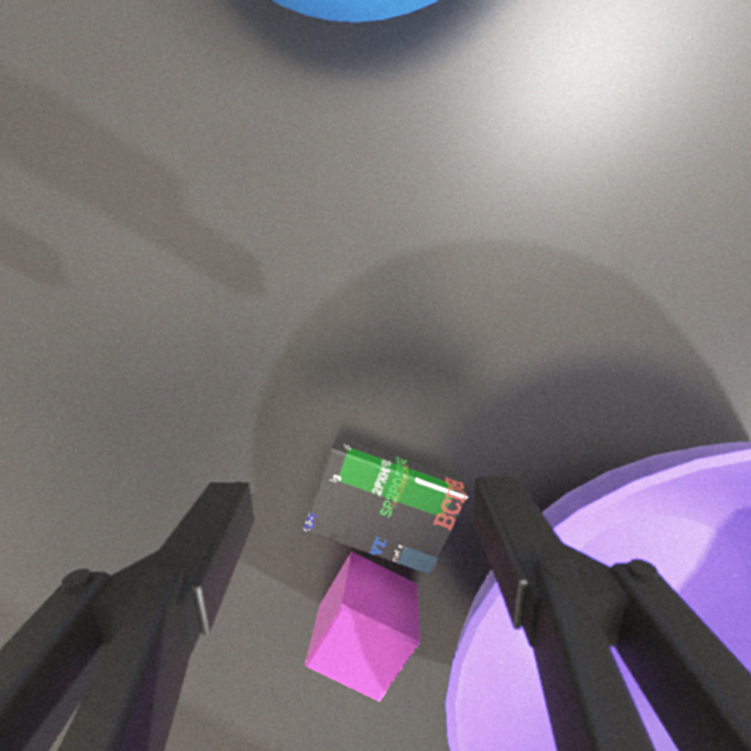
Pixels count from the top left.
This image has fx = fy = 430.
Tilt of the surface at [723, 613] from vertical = 90 deg
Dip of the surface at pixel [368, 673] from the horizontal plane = 0 deg
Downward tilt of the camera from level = 76 deg
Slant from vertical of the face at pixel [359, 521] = 90 deg
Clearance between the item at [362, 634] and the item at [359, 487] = 1 cm
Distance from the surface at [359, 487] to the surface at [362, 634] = 5 cm
